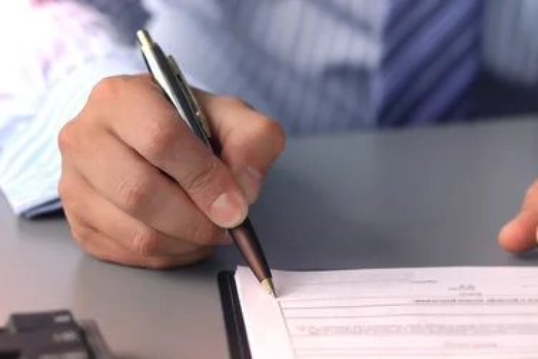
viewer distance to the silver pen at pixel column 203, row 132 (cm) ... 65
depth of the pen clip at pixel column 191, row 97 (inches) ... 26
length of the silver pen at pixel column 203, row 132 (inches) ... 5
